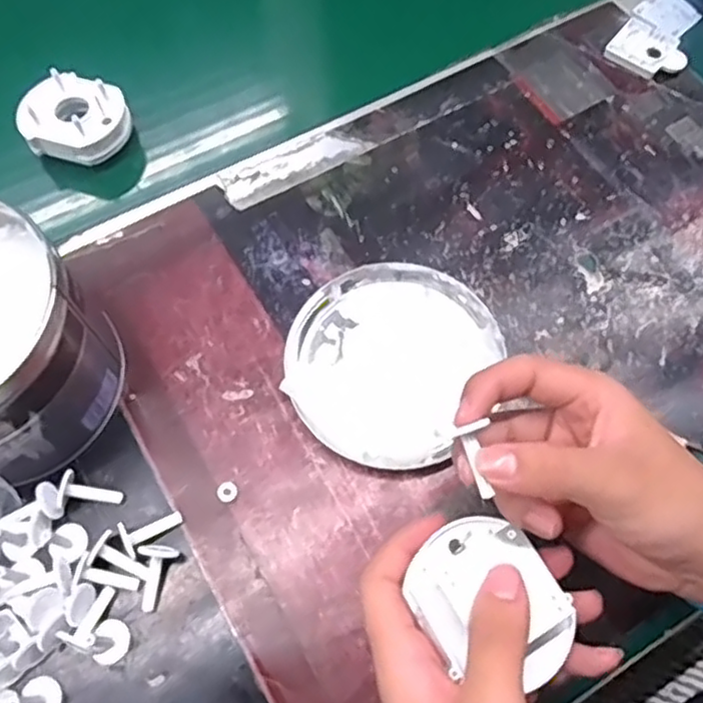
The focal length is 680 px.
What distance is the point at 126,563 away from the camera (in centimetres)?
36.3

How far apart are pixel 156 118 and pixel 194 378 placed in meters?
0.732

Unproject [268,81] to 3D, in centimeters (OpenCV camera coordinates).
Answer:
(-12.8, -41.9, 105.2)

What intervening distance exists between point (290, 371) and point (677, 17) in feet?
1.406

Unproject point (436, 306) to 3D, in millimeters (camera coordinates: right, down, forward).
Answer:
(53, -28, 427)

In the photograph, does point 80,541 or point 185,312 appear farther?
point 185,312

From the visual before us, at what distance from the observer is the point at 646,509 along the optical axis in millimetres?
270

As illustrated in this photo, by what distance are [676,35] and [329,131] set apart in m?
0.282

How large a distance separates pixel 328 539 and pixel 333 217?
0.210 metres

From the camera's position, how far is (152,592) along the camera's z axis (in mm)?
361

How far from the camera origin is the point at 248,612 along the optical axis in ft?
1.173

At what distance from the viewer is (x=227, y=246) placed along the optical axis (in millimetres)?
450

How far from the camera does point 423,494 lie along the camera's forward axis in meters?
0.382

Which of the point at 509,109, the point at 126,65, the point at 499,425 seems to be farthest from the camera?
the point at 126,65

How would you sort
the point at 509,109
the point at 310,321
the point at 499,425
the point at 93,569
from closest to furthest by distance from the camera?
the point at 499,425
the point at 93,569
the point at 310,321
the point at 509,109

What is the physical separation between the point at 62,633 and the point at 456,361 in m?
0.255

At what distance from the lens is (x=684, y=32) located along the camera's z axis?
0.524 metres

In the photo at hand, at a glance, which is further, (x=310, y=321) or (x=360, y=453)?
(x=310, y=321)

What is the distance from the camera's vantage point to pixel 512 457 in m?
0.276

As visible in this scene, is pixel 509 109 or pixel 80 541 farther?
pixel 509 109

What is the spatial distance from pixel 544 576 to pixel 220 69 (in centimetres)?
93.4

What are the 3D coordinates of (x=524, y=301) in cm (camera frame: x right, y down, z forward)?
(11.0, -3.2, 42.9)

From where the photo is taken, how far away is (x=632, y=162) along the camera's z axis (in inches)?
18.66
